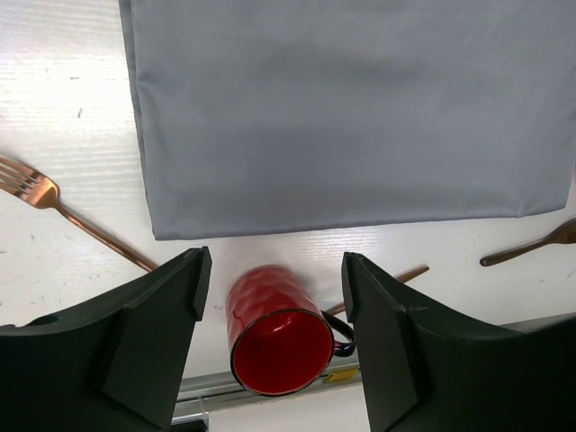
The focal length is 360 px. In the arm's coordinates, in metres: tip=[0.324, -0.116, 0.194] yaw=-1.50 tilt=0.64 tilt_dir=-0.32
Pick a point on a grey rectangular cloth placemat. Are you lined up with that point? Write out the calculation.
Grey rectangular cloth placemat: pixel (291, 114)
Where the gripper would land if lowered straight down: (227, 181)
Gap right in the picture ≈ 0.057 m
Gap up in the picture ≈ 0.057 m
Picture right, in the arm's axes = (cos(yaw), sin(yaw)) = (cos(-1.50), sin(-1.50)) = (0.071, -0.997)
Picture up, in the arm's axes = (-sin(yaw), cos(yaw)) = (0.997, 0.071)
Move = gap right × picture right + gap up × picture up = 0.057 × (0.071, -0.997) + 0.057 × (0.997, 0.071) = (0.061, -0.053) m
Goal = tip + move = (0.324, -0.116) + (0.061, -0.053) = (0.385, -0.169) m
Length of the move = √(0.061² + (-0.053)²) = 0.081 m
Lined up (within 0.02 m)? 0.081 ≥ 0.02, so no
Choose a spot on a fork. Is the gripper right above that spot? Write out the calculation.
Fork: pixel (24, 182)
Where the gripper would land if lowered straight down: (227, 181)
Gap right in the picture ≈ -0.157 m
Gap up in the picture ≈ 0.006 m
Picture right, in the arm's axes = (cos(yaw), sin(yaw)) = (cos(-1.50), sin(-1.50)) = (0.071, -0.997)
Picture up, in the arm's axes = (-sin(yaw), cos(yaw)) = (0.997, 0.071)
Move = gap right × picture right + gap up × picture up = -0.157 × (0.071, -0.997) + 0.006 × (0.997, 0.071) = (-0.005, 0.157) m
Goal = tip + move = (0.324, -0.116) + (-0.005, 0.157) = (0.319, 0.041) m
Length of the move = √((-0.005)² + 0.157²) = 0.157 m
Lined up (within 0.02 m)? 0.157 ≥ 0.02, so no
